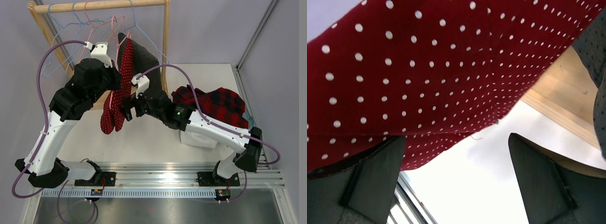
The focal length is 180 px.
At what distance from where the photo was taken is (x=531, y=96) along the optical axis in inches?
16.32

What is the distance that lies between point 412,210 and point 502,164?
238mm

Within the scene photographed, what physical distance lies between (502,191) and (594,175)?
0.372m

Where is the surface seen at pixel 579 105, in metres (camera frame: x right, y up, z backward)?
(0.285, 0.021, -0.425)

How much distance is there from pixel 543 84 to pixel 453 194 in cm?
34.7

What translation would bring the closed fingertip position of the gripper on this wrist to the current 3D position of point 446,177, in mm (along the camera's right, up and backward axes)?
(-28, -134, -287)

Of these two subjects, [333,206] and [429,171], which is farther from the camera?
[429,171]

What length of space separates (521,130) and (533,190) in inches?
13.93

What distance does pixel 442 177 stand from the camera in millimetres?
439

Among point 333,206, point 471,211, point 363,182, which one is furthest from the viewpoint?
point 471,211

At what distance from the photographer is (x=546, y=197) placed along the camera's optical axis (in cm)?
8.7

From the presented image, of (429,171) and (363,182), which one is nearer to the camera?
(363,182)

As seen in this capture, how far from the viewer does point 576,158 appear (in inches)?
15.45

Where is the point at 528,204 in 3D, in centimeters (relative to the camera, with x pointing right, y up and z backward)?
(4.2, -5.4, -10.9)

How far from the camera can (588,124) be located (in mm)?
365

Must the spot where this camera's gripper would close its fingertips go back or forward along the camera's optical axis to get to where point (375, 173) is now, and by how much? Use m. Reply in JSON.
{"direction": "back", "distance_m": 0.053}

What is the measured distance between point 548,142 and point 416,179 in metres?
0.326

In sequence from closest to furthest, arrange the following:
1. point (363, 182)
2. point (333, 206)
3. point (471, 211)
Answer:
point (333, 206) → point (363, 182) → point (471, 211)

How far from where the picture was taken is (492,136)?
0.448m

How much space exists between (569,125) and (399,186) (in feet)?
1.387

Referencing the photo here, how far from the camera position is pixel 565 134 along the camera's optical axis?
0.414m

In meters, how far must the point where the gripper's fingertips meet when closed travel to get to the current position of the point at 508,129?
0.321

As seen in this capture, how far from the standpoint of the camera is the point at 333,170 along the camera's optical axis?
77 mm

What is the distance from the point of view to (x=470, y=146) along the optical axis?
0.450 m

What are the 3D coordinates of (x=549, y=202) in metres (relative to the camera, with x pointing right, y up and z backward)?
(0.042, -0.041, -0.084)

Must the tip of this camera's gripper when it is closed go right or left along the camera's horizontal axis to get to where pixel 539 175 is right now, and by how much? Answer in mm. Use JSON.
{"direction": "right", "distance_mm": 44}

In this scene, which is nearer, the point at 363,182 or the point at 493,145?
the point at 363,182
